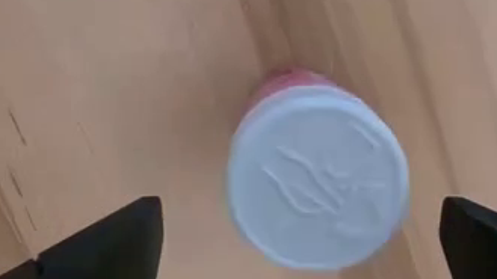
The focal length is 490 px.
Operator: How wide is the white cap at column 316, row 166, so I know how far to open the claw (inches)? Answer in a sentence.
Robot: The true width of the white cap at column 316, row 166 is 1.4 inches.
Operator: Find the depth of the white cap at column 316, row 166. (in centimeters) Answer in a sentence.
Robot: The estimated depth of the white cap at column 316, row 166 from the camera is 9.9 centimeters.
